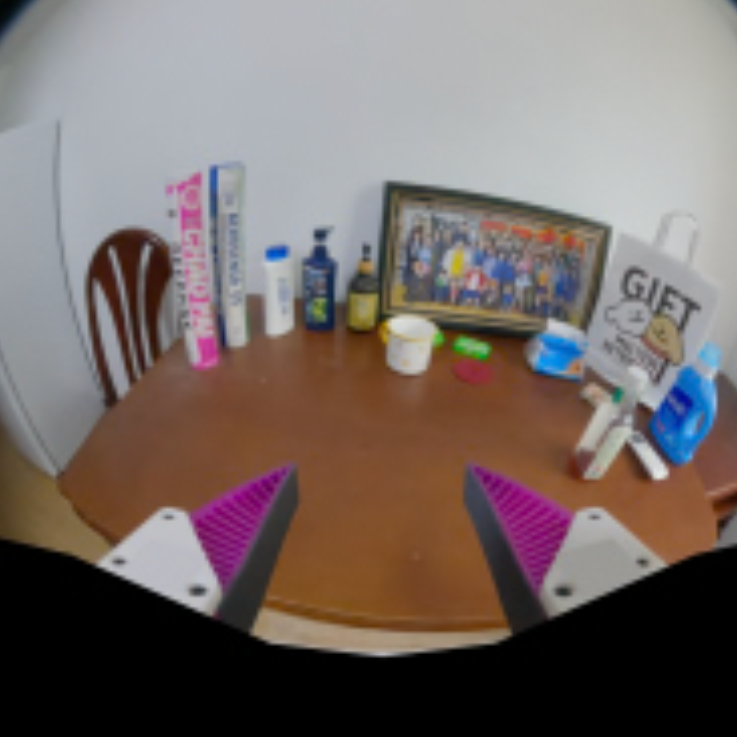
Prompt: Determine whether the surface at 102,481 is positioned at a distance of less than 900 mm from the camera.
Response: Yes.

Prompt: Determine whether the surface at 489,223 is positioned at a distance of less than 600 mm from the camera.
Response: No.

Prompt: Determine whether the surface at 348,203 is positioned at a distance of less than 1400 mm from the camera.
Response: Yes.

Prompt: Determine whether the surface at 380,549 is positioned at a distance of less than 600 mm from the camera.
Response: Yes.

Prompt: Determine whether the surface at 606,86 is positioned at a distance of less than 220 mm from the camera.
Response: No.

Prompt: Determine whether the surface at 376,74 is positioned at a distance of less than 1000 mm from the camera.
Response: Yes.

